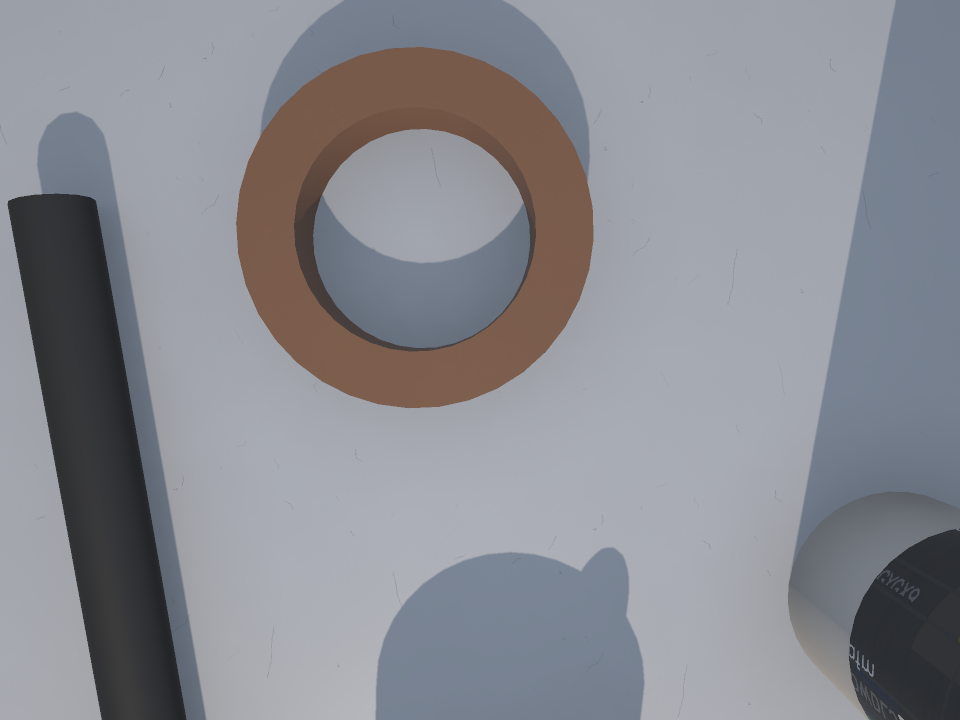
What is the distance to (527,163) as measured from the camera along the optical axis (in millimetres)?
207

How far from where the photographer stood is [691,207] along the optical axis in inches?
9.10

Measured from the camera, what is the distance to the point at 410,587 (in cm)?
24.0

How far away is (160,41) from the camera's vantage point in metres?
0.23

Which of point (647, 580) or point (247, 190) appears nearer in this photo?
point (247, 190)

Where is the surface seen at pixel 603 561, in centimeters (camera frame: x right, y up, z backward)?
(4.5, -7.3, -23.9)

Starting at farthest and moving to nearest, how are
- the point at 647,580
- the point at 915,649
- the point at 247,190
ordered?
the point at 647,580 → the point at 247,190 → the point at 915,649

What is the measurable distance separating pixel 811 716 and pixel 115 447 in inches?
10.35

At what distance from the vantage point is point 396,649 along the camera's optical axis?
0.792 ft

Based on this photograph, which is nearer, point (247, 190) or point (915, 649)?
point (915, 649)

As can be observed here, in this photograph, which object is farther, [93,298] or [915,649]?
[93,298]

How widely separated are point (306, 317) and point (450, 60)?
91 millimetres

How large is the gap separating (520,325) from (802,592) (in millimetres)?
137

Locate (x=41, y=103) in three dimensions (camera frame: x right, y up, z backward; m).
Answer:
(-0.151, 0.089, -0.229)

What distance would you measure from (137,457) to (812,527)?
0.24 metres

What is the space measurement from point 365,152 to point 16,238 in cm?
11.3

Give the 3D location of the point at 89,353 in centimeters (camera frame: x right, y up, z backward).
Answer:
(-12.5, 0.2, -21.2)

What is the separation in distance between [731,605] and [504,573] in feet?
0.27

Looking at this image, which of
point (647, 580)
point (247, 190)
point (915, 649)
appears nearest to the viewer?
point (915, 649)

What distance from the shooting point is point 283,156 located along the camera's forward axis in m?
0.21

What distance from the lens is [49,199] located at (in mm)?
207

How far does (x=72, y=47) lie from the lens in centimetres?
22.8

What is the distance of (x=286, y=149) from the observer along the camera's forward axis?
0.21m
